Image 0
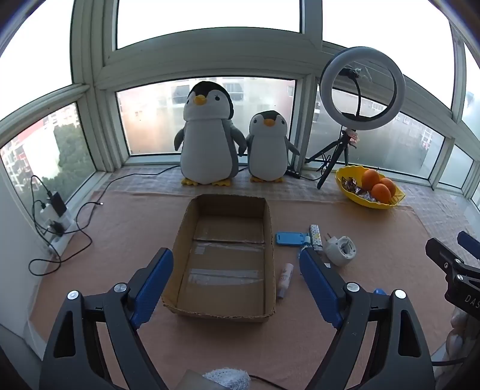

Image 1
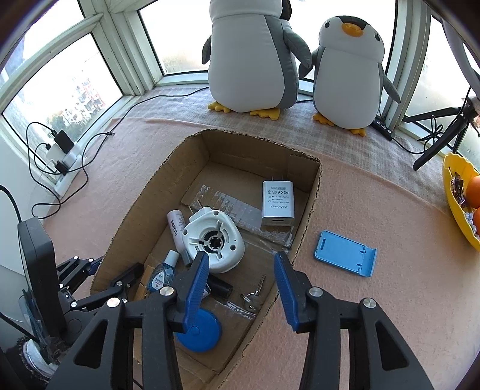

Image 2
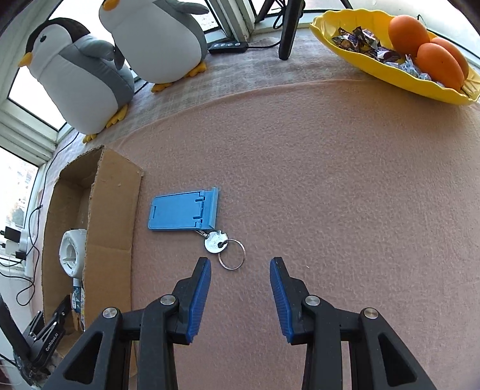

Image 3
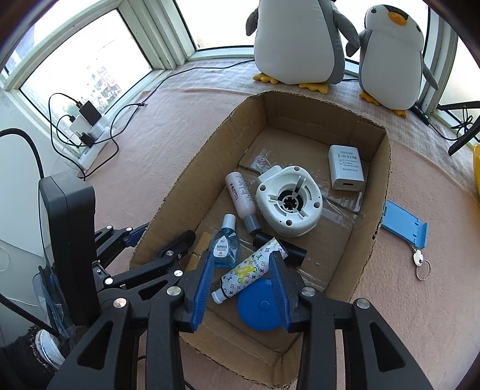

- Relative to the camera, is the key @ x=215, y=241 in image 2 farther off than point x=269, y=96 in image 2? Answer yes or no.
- no
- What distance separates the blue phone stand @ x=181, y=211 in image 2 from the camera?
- approximately 179 millimeters
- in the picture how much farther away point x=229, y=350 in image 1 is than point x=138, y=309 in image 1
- approximately 88 millimeters
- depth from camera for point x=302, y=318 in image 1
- approximately 63 millimeters
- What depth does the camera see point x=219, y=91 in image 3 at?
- approximately 317 millimeters
